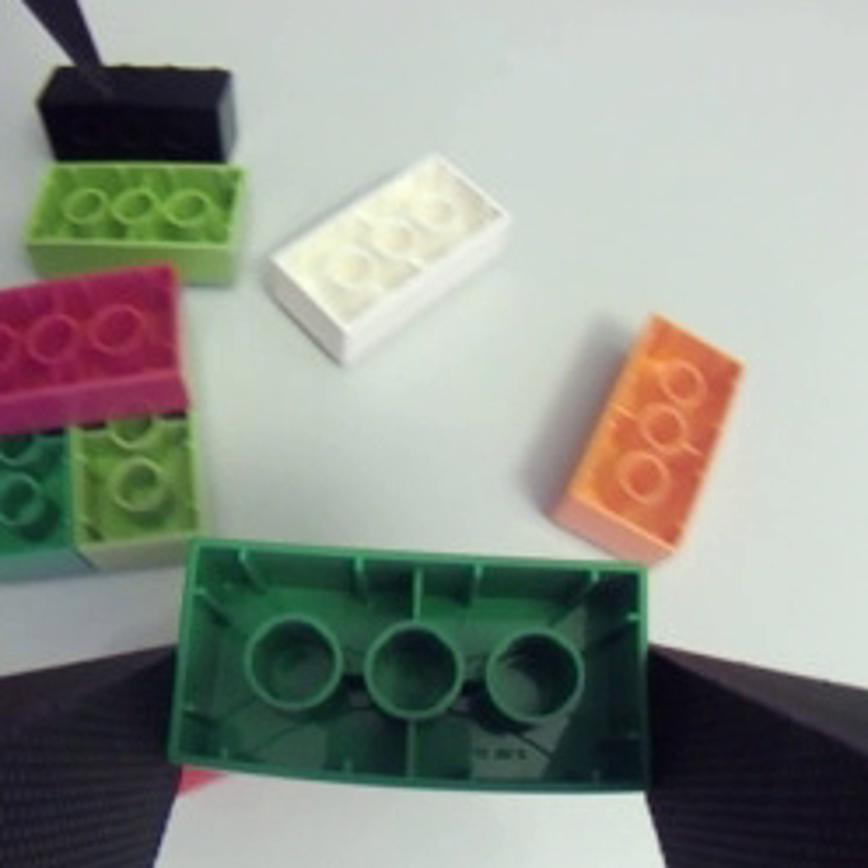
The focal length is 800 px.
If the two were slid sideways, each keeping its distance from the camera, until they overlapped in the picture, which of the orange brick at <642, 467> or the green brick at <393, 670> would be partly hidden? The orange brick
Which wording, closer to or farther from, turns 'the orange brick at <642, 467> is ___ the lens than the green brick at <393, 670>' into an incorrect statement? Closer to
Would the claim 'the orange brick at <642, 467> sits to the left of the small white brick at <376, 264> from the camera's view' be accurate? No
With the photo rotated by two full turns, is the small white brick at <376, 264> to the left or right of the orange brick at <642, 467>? Left
